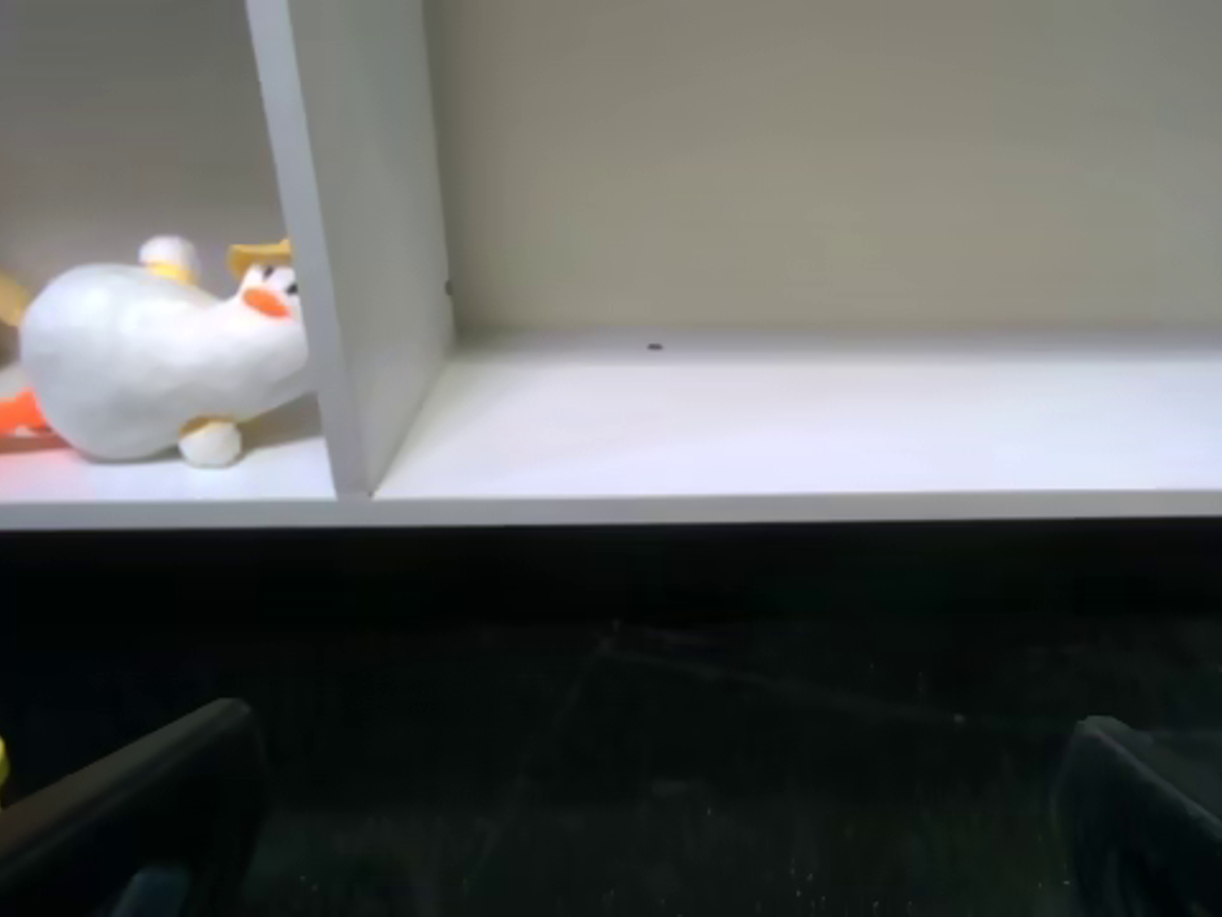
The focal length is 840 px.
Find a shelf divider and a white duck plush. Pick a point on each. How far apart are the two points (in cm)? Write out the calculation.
Shelf divider: at (350, 230), depth ≈ 30.5 cm
White duck plush: at (174, 357), depth ≈ 31.0 cm
Offset across the image ≈ 8.2 cm
Depth offset = 31.0 − 30.5 = 0.5 cm
Straight-line distance = √(offset across the image² + depth offset²) = √(8.2² + 0.5²) = 8.2 cm
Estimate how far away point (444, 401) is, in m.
0.400
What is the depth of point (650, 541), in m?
0.451
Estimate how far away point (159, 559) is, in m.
0.444
